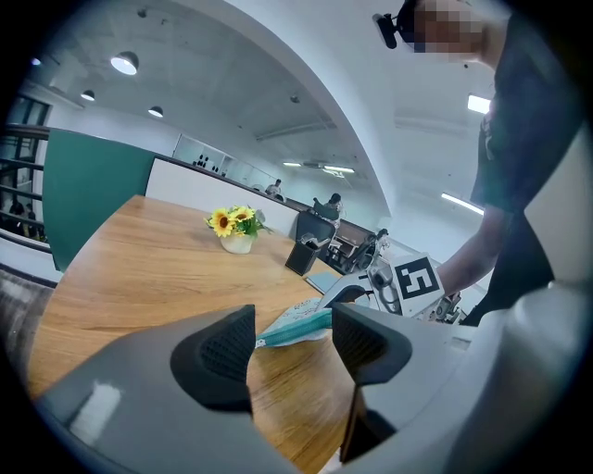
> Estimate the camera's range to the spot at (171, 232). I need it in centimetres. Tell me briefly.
The camera sees the spot at (171, 232) at a depth of 37.9 centimetres.
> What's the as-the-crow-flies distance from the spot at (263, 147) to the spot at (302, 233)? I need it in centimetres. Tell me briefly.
The straight-line distance between the spot at (263, 147) and the spot at (302, 233) is 574.0 centimetres.
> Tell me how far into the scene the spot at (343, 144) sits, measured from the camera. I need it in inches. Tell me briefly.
The estimated depth of the spot at (343, 144) from the camera is 135.9 inches.
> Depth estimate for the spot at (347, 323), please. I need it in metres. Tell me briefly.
The spot at (347, 323) appears at a camera distance of 0.072 metres.
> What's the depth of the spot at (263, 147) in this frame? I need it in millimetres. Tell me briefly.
The depth of the spot at (263, 147) is 5342 millimetres.
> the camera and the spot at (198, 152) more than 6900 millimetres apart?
nope
